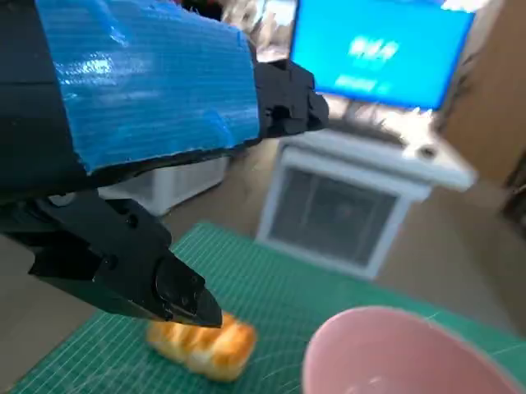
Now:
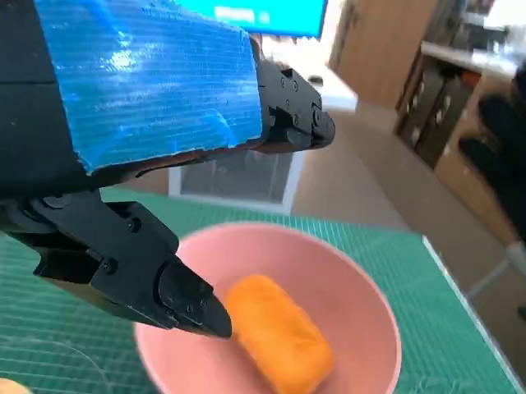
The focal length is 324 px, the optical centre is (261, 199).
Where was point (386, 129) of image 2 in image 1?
[490, 207]
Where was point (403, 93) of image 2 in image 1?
[516, 171]
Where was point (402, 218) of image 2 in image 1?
[505, 314]
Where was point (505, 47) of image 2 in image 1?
out of view
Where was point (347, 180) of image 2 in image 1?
[439, 256]
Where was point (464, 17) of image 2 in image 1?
out of view
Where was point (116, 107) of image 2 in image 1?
on the gripper
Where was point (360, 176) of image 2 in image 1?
[455, 255]
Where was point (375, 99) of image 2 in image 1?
[479, 173]
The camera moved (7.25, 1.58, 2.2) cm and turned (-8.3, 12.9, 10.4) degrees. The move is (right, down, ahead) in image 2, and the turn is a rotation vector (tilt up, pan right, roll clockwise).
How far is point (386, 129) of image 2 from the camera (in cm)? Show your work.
In image 1: (490, 207)
Lens distortion: small
Without the rotation = (490, 207) rotated by (8.3, -12.9, -10.4) degrees = (391, 131)
Shift in x = 391 − 386 = 5 px, too small to triangulate
Depth ≈ 307.1 cm
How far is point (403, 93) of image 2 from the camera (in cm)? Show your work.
In image 1: (516, 171)
Lens distortion: small
Without the rotation = (516, 171) rotated by (8.3, -12.9, -10.4) degrees = (408, 95)
Shift in x = 408 − 403 = 5 px, too small to triangulate
Depth ≈ 284.0 cm
